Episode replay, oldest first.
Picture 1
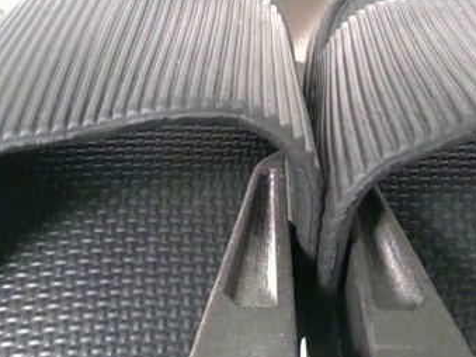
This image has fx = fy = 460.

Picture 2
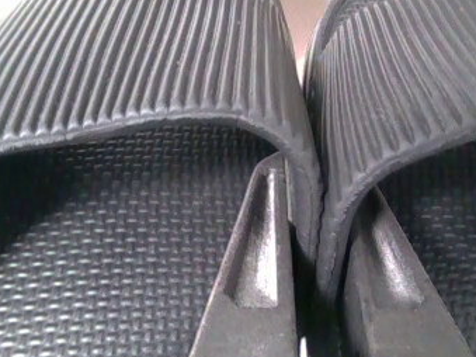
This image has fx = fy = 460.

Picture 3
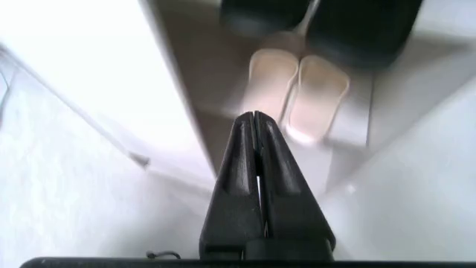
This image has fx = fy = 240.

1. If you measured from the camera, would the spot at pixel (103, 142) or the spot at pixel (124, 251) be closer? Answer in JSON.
{"estimate": "spot at pixel (124, 251)"}
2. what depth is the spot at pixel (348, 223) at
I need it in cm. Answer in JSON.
{"estimate_cm": 67.1}
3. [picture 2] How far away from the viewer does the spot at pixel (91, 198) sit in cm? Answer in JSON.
{"estimate_cm": 18.8}
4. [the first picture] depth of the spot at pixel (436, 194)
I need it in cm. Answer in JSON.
{"estimate_cm": 16.7}
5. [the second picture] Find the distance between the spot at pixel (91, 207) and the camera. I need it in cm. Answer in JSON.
{"estimate_cm": 18.6}
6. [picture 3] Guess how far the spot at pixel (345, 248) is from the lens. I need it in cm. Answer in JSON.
{"estimate_cm": 65.0}
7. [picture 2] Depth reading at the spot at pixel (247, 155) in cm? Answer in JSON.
{"estimate_cm": 19.7}
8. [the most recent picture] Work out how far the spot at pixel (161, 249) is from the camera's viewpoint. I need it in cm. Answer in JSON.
{"estimate_cm": 69.5}
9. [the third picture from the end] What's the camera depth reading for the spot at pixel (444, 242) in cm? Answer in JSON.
{"estimate_cm": 16.0}
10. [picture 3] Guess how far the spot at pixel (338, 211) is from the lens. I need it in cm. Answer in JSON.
{"estimate_cm": 68.4}
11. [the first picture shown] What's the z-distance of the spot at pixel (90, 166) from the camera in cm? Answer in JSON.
{"estimate_cm": 18.4}
